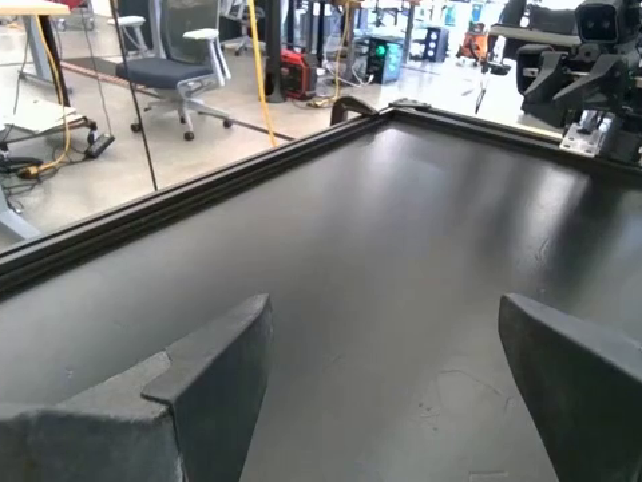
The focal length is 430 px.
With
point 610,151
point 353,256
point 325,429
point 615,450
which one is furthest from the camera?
point 610,151

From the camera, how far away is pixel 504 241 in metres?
0.39

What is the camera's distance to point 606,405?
0.07 metres

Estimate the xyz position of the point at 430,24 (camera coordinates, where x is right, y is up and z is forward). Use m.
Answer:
(0.869, 1.718, 3.391)

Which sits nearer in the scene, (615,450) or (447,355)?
(615,450)

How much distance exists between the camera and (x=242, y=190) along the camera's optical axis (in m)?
0.45

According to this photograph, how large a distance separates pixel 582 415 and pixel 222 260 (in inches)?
11.72

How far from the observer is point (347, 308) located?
0.30 metres

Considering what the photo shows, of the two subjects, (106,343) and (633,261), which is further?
(633,261)

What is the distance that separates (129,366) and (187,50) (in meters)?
2.40

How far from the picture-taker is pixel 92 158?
204.9 centimetres

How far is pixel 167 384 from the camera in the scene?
0.06 m

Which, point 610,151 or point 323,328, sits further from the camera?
point 610,151

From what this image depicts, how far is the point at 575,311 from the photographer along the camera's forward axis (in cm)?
30.8

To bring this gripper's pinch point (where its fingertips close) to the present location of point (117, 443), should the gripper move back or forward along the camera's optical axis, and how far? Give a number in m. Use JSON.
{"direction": "back", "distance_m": 0.062}

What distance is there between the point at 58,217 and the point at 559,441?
1806 millimetres

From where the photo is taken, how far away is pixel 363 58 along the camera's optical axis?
3258 mm

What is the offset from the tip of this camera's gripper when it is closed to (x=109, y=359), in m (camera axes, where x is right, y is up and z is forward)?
(-0.138, -0.048, 0.145)

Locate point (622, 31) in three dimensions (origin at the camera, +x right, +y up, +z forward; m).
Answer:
(0.314, 0.218, 0.429)

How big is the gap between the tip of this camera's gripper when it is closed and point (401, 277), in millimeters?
232

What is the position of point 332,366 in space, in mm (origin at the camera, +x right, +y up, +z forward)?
(7, -74, 256)

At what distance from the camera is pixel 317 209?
1.396ft

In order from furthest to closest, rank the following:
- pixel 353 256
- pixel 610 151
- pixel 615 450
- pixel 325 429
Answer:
1. pixel 610 151
2. pixel 353 256
3. pixel 325 429
4. pixel 615 450

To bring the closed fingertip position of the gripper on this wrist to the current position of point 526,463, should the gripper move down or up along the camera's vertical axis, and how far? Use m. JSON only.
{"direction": "down", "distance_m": 0.091}

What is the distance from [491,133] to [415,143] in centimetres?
13.0

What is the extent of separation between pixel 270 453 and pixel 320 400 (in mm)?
39

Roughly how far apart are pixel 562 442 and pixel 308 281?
0.26 metres
